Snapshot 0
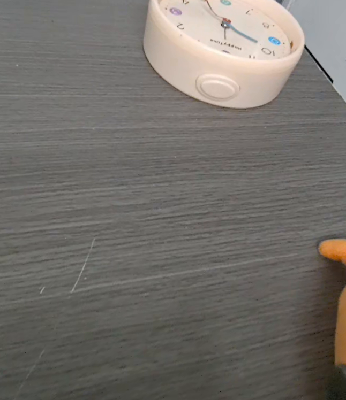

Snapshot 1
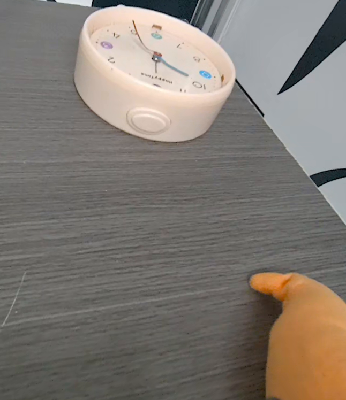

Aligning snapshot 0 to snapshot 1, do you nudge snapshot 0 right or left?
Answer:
left
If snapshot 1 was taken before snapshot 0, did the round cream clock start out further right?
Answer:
no
